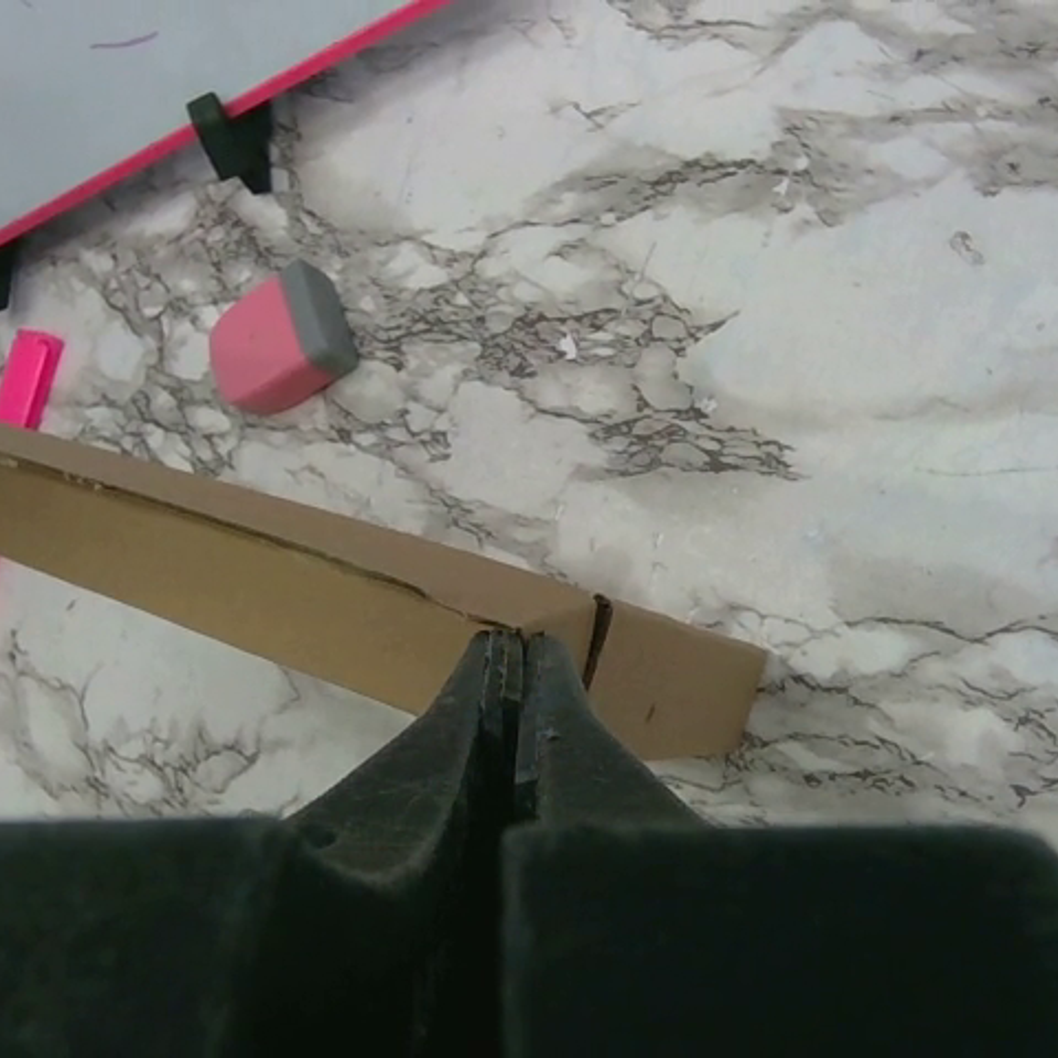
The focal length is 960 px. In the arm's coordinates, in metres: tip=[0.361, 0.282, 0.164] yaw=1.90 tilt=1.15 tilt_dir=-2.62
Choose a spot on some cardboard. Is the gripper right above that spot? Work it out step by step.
Cardboard: pixel (351, 600)
Going straight down, the gripper lands at: (680, 691)
Offset right in the image ≈ -0.047 m
Offset up in the image ≈ 0.015 m
Image right, in the arm's axes = (cos(yaw), sin(yaw)) = (cos(1.90), sin(1.90)) = (-0.323, 0.946)
Image up, in the arm's axes = (-sin(yaw), cos(yaw)) = (-0.946, -0.323)
Move = offset right × image right + offset up × image up = -0.047 × (-0.323, 0.946) + 0.015 × (-0.946, -0.323) = (0.001, -0.049) m
New position = tip + move = (0.361, 0.282) + (0.001, -0.049) = (0.362, 0.233) m
Length of the move = √(0.001² + (-0.049)²) = 0.049 m
Lined up (within 0.02 m)? 0.049 ≥ 0.02, so no
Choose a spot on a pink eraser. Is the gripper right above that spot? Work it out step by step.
Pink eraser: pixel (285, 353)
Going straight down, the gripper lands at: (680, 691)
Offset right in the image ≈ -0.156 m
Offset up in the image ≈ 0.131 m
Image right, in the arm's axes = (cos(yaw), sin(yaw)) = (cos(1.90), sin(1.90)) = (-0.323, 0.946)
Image up, in the arm's axes = (-sin(yaw), cos(yaw)) = (-0.946, -0.323)
Move = offset right × image right + offset up × image up = -0.156 × (-0.323, 0.946) + 0.131 × (-0.946, -0.323) = (-0.074, -0.190) m
New position = tip + move = (0.361, 0.282) + (-0.074, -0.190) = (0.287, 0.092) m
Length of the move = √((-0.074)² + (-0.190)²) = 0.204 m
Lined up (within 0.02 m)? 0.204 ≥ 0.02, so no
